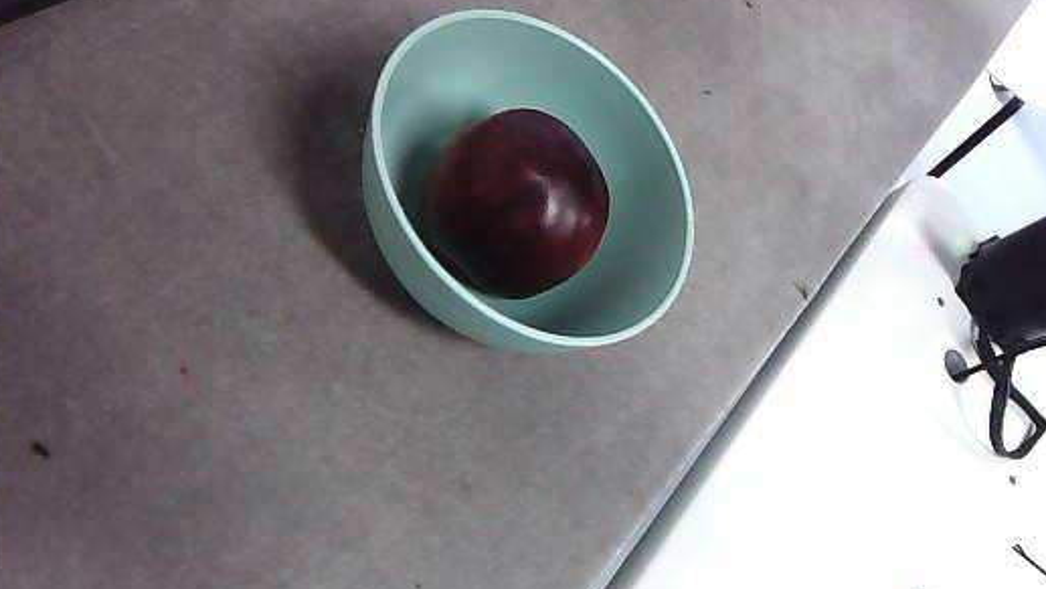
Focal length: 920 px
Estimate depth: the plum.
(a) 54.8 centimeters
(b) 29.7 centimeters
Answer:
b
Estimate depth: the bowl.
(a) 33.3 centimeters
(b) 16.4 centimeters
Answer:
a
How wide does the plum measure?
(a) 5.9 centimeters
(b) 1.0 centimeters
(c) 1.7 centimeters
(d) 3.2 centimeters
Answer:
a
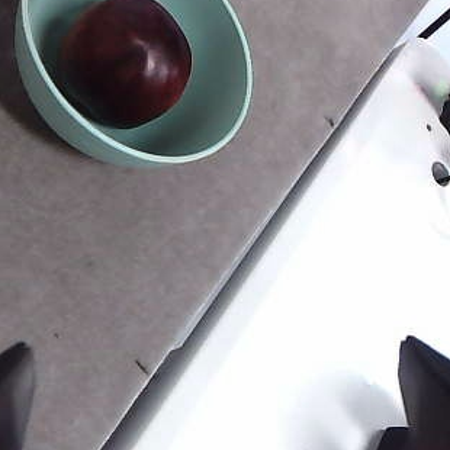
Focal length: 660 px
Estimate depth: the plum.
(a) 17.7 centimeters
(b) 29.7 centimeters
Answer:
b
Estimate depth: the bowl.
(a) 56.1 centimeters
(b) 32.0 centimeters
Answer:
b
